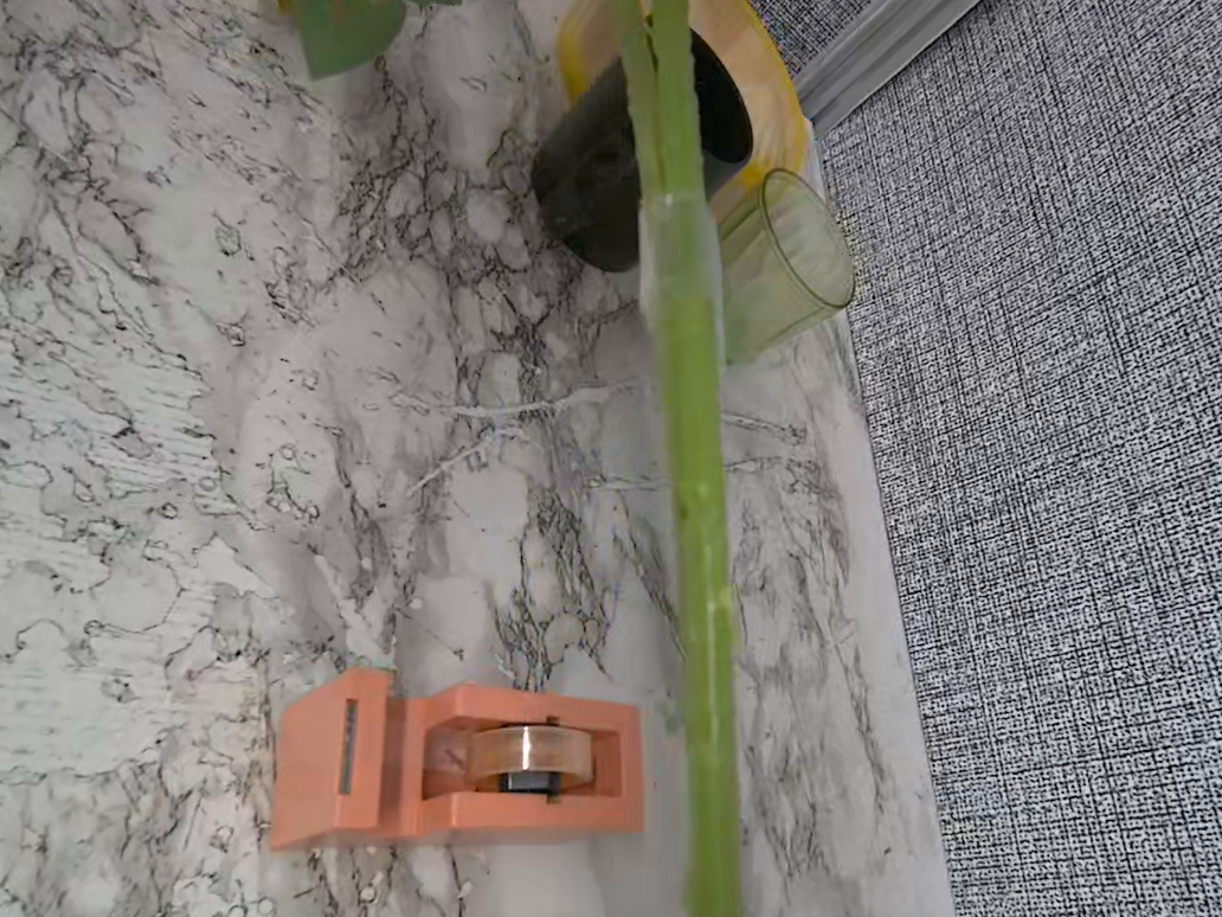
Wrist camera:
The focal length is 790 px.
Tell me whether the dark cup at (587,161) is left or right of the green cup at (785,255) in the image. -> left
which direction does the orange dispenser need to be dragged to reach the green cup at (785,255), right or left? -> right
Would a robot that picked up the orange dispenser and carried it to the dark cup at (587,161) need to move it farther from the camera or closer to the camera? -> farther
